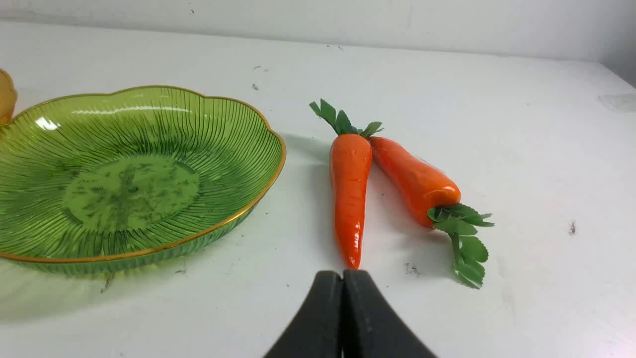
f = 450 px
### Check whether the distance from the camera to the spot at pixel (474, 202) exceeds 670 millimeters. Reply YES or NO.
NO

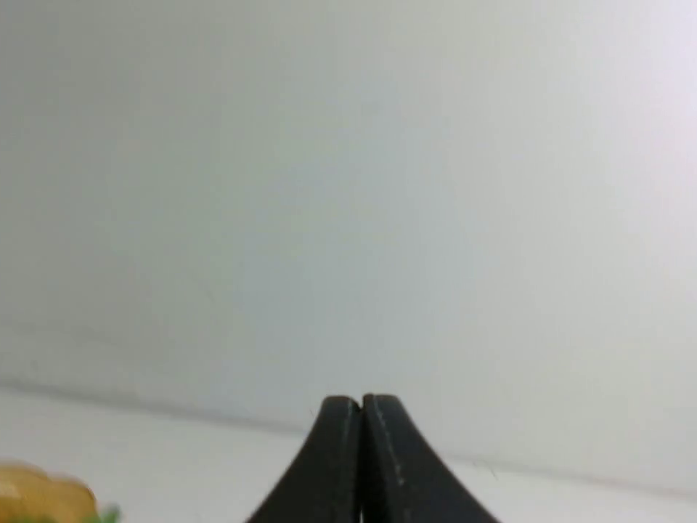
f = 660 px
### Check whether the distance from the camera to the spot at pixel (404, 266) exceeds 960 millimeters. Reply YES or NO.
NO

